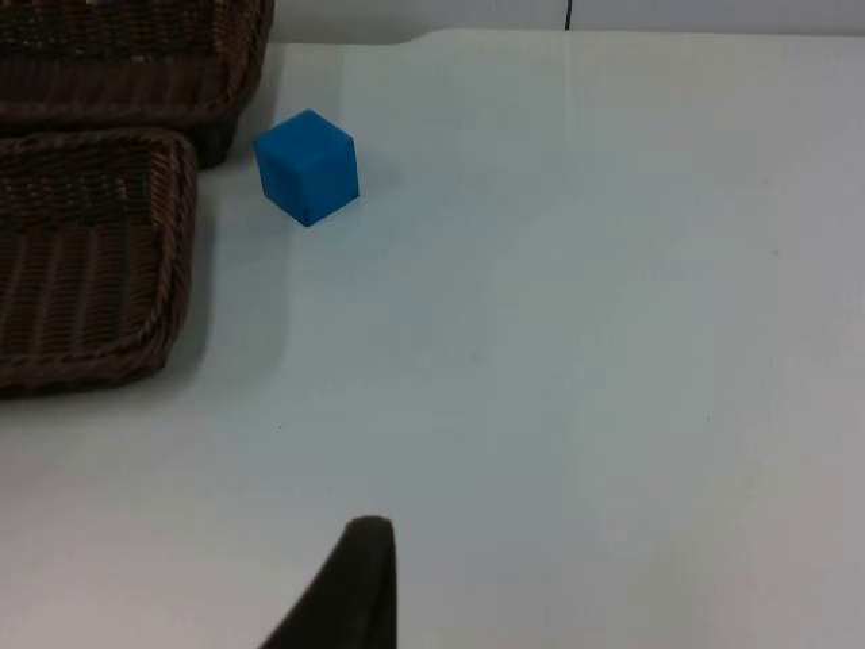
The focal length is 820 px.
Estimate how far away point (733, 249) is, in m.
0.552
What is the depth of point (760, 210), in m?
0.577
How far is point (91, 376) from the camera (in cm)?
43.6
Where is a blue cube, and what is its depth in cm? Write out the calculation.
Position in the image: (308, 166)
Opposite edges: (282, 122), (335, 210)
Apparent span = sqrt((335 - 282)^2 + (210 - 122)^2) = 103 px
Physical span: about 6.8 cm
Depth = focal length * physical span / apparent span = 820 * 6.8 / 103 = 54.1 cm
